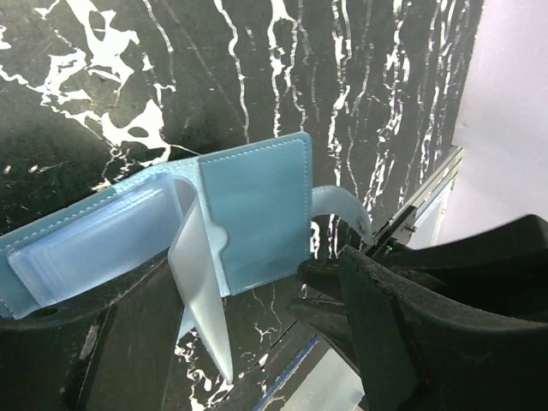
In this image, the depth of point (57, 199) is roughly 0.132 meters.
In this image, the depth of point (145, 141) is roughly 0.152 meters.
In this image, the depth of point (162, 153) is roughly 0.160 meters.
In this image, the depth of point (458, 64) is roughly 0.441 meters.
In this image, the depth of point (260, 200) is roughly 0.181 meters.
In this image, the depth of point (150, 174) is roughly 0.154 meters.
